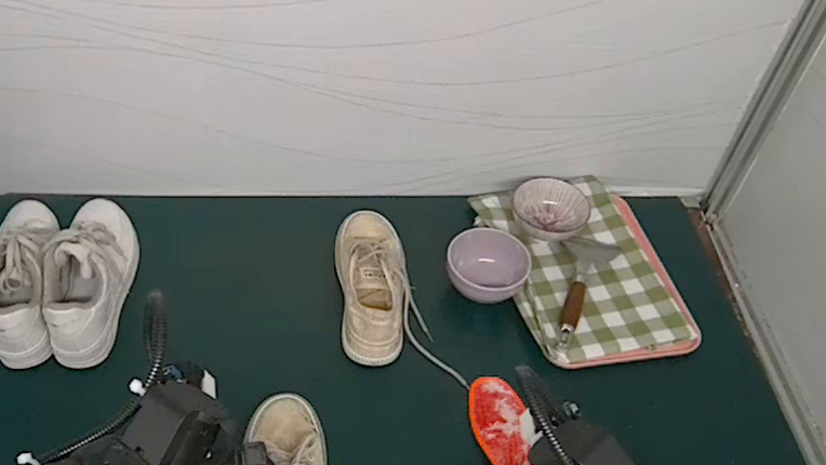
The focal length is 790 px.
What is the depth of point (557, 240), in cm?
118.0
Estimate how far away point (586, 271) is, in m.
1.12
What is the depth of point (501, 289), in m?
1.05
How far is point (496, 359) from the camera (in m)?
1.06
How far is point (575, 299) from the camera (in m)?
1.09
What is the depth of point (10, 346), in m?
1.01
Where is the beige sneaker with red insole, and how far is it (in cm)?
(369, 246), 107.9 cm
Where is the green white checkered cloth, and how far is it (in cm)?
(611, 310), 109.9 cm
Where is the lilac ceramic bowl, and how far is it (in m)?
(485, 264), 1.125 m
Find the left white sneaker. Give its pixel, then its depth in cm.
(13, 288), 104.0 cm
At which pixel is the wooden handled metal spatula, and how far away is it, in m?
(588, 256), 1.136 m
